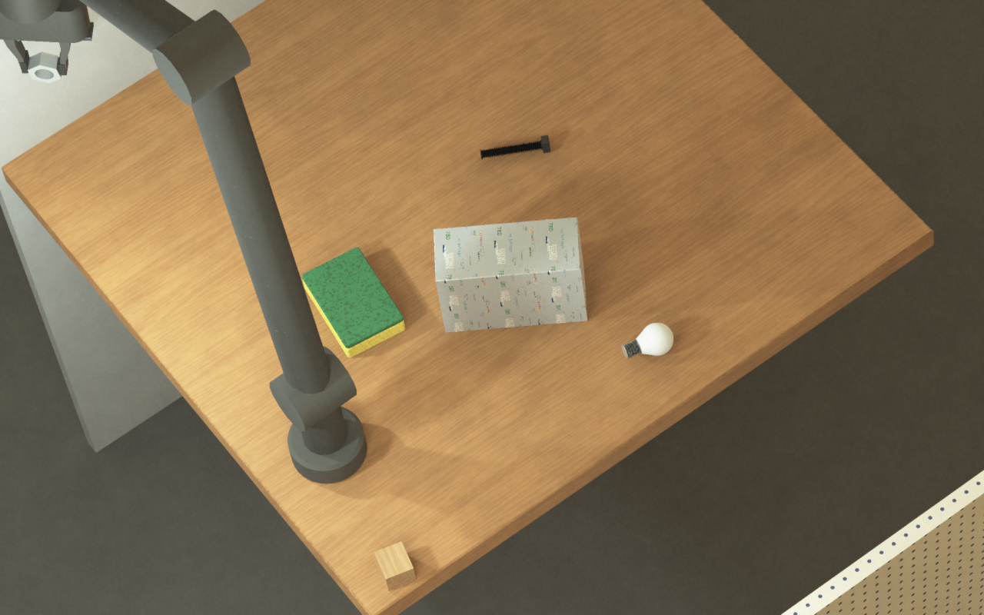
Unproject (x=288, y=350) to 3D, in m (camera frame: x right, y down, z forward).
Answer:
(-0.205, 0.044, 3.689)

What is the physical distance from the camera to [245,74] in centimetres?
416.7

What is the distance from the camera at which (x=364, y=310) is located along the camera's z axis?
3953 mm

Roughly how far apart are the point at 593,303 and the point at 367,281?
24.6cm

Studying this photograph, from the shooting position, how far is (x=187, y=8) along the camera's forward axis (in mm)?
4140

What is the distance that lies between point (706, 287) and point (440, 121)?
37.5 cm

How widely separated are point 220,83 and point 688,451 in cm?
137.2

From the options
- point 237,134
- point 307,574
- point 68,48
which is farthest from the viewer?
point 307,574

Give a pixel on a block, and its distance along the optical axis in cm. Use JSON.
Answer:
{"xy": [395, 566], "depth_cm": 378.1}

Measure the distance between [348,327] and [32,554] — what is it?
825 mm

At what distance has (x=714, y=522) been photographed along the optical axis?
14.851ft

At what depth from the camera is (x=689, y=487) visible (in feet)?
14.947

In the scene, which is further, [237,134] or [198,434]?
[198,434]

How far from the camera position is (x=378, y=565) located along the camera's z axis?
3.798 meters

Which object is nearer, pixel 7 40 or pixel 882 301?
pixel 7 40

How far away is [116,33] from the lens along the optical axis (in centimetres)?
409.1

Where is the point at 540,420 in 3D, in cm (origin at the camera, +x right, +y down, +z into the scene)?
(5.2, 11.9, 388.9)

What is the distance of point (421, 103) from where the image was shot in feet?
13.528

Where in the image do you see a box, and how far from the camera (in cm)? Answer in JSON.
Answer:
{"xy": [510, 274], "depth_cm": 386.6}
